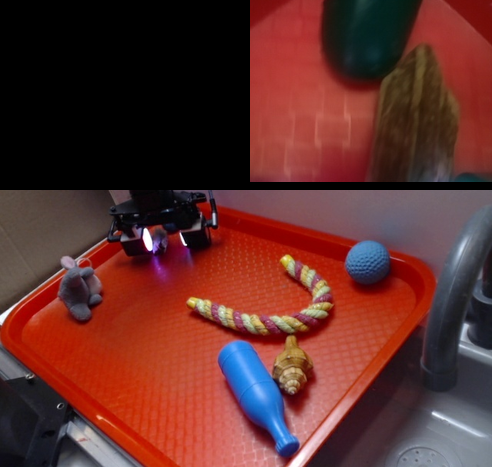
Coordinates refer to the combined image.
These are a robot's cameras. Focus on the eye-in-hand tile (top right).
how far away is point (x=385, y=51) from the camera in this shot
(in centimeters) 6.5cm or so.
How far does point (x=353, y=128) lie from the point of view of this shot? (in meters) 0.068m or so.
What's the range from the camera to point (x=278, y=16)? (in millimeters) About 72mm from the camera.
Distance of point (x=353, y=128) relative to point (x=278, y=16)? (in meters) roughly 0.042m
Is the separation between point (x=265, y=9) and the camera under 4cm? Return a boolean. False
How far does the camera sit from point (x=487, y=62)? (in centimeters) Somewhere near 8.2cm.
